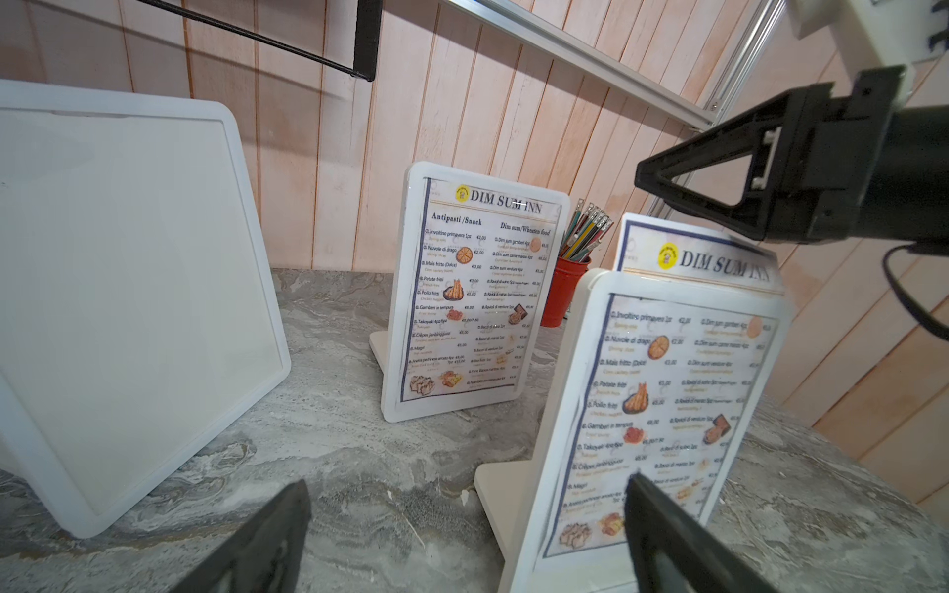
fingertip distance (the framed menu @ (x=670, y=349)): 149 mm
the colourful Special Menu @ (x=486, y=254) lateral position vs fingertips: right 17 mm
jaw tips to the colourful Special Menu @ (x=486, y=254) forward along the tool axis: 209 mm
